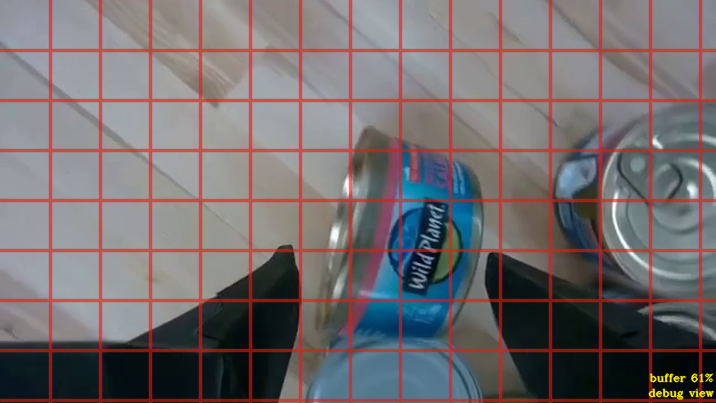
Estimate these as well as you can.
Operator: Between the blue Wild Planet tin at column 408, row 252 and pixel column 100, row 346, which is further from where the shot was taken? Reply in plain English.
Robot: The blue Wild Planet tin at column 408, row 252 is further away.
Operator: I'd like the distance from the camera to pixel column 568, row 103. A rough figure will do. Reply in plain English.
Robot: It's about 19 cm away.
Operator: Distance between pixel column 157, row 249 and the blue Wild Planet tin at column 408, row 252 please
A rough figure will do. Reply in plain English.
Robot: roughly 15 cm
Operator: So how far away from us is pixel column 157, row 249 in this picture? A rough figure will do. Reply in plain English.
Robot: The depth is 19 cm.
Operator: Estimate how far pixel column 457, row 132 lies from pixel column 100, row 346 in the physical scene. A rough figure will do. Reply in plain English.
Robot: Somewhere around 18 cm.
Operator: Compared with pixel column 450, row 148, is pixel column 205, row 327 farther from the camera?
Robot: nope
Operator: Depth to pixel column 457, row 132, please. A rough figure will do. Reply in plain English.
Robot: About 19 cm from the camera.
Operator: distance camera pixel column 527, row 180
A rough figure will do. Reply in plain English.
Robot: It's roughly 20 cm from the lens.
